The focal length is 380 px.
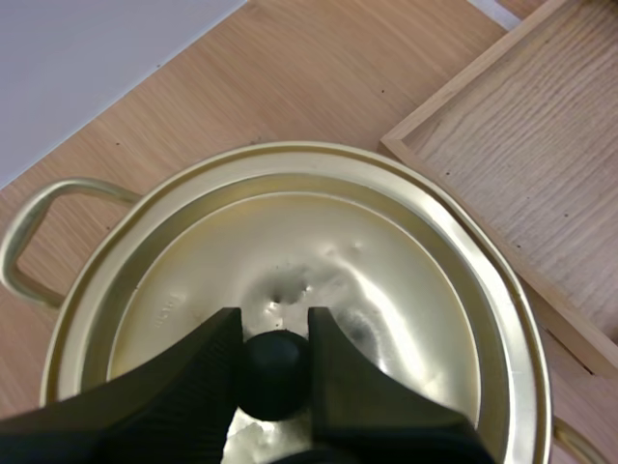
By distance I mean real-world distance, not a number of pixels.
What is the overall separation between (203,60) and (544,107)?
0.706ft

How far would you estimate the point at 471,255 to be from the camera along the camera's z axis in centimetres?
13.5

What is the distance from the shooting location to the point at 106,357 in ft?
0.47

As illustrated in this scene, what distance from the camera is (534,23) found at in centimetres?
21.3

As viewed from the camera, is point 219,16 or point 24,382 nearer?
point 24,382

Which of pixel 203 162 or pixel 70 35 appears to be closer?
pixel 203 162

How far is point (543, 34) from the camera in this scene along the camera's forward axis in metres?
0.23

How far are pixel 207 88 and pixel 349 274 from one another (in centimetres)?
17.3

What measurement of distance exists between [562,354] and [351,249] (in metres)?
0.14

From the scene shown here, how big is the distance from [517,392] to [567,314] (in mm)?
74

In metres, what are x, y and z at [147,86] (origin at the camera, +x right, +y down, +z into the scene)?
(-0.111, -0.094, 0.249)

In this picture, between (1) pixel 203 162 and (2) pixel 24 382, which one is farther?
(2) pixel 24 382

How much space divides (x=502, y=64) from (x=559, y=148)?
0.06m

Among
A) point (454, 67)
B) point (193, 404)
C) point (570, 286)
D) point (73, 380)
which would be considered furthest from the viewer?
point (454, 67)

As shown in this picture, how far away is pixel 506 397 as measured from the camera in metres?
0.12

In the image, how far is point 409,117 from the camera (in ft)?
0.67

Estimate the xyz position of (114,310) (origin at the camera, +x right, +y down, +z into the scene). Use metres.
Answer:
(-0.077, 0.032, 0.144)

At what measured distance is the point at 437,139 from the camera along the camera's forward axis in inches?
8.53

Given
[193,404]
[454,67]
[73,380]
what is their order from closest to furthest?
[193,404]
[73,380]
[454,67]

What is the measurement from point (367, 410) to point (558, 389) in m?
0.18

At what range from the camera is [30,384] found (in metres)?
0.21

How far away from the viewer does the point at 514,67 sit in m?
0.22

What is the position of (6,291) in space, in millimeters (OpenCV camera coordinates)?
(-184, 39, 223)
